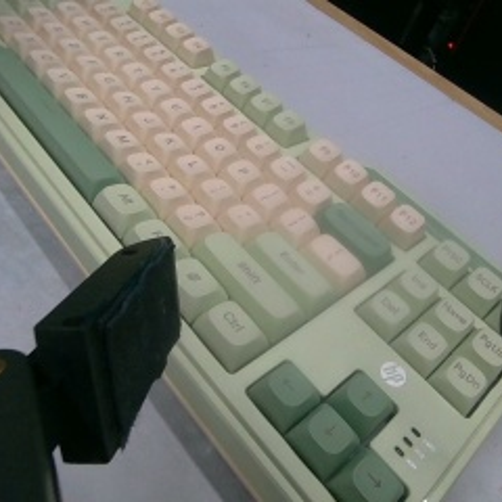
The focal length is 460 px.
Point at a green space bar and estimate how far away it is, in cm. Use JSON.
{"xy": [82, 162], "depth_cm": 19.1}
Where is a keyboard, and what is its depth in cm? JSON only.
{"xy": [346, 375], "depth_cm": 16.2}
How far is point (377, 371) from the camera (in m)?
0.167
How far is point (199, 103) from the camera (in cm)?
24.4
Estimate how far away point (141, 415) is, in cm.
15.5
